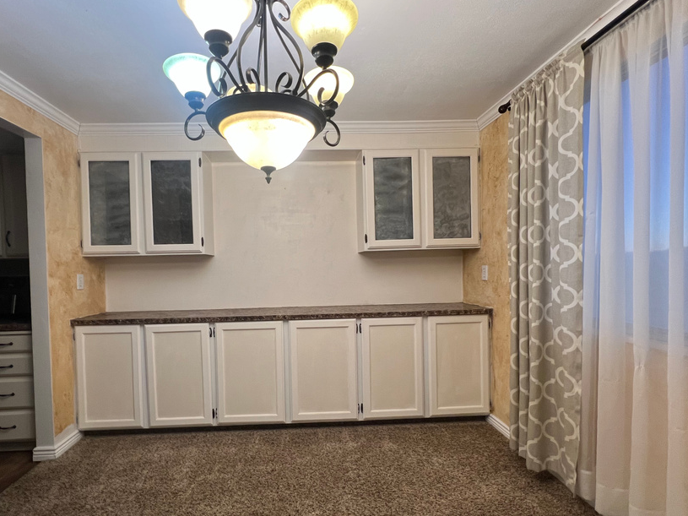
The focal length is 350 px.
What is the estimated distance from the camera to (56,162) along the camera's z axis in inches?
94.9

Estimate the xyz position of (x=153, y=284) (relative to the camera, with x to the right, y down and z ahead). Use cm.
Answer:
(-175, 25, 303)

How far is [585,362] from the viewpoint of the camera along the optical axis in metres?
1.89

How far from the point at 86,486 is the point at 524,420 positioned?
268cm

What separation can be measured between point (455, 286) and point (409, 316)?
2.66ft

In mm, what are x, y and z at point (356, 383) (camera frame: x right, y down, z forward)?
(84, 1000, 2721)

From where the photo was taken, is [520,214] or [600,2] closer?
[600,2]

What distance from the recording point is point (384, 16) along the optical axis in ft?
5.64

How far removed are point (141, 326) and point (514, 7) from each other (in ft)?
9.71

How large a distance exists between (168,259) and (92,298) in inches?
27.0

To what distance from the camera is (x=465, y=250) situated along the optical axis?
3.31m

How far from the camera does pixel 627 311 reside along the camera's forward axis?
1.76 metres

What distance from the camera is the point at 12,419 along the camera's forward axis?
2228 mm

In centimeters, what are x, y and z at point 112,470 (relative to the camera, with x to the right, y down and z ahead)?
(-149, 137, 204)

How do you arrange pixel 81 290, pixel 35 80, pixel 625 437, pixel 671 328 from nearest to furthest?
pixel 671 328, pixel 625 437, pixel 35 80, pixel 81 290

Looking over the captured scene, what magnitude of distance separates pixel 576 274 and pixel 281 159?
5.41ft

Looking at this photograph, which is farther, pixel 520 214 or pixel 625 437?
pixel 520 214

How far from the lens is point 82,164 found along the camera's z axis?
2.64 metres

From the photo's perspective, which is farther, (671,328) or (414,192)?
(414,192)

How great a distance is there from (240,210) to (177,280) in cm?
86

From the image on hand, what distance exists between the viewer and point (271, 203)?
3191 millimetres

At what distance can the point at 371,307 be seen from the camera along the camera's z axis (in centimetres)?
309

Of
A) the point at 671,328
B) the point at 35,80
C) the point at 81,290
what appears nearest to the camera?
the point at 671,328
